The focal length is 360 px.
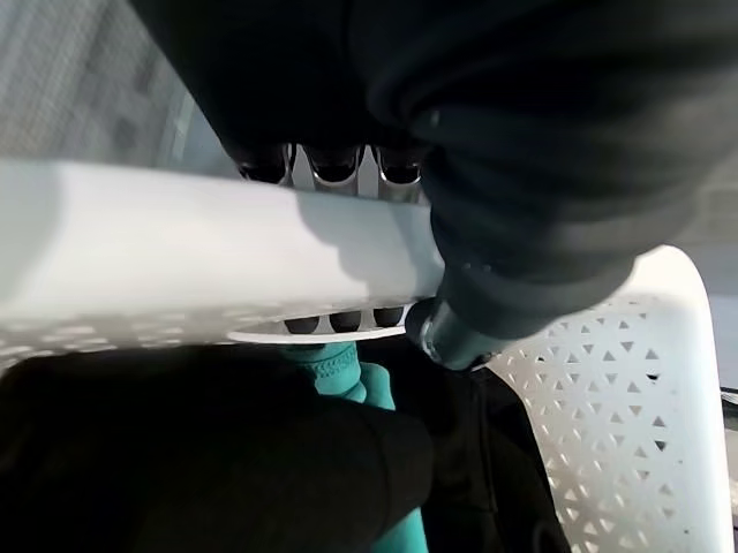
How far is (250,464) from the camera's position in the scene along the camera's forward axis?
87mm

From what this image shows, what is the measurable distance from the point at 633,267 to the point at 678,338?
0.109m

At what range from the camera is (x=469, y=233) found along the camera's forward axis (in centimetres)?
6.6

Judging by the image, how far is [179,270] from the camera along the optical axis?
72 mm

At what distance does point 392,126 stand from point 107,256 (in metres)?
0.060

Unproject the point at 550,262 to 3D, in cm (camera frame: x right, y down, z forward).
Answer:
(3.0, -0.6, 6.3)

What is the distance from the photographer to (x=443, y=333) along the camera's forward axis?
0.323 feet

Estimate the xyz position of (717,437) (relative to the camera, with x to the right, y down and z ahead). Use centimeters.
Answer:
(13.7, 5.6, 14.6)

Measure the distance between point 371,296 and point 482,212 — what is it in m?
0.043

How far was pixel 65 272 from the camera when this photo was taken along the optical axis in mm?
67

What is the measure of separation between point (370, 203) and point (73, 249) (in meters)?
0.061

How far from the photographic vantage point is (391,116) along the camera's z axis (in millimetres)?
63

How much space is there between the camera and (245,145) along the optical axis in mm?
91

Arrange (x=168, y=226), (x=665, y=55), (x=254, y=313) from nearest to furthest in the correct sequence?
(x=665, y=55), (x=168, y=226), (x=254, y=313)

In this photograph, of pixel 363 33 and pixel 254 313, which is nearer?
pixel 363 33

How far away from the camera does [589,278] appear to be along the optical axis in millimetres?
67

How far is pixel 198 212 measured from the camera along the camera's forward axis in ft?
0.236

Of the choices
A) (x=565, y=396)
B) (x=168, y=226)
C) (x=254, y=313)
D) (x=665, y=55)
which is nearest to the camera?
(x=665, y=55)

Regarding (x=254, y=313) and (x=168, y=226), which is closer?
(x=168, y=226)

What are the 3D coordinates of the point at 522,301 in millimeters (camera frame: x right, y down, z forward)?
(29, 1, 72)

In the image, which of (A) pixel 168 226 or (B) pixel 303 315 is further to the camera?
(B) pixel 303 315

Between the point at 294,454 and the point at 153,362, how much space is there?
2.02 inches

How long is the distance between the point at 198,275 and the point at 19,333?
42mm
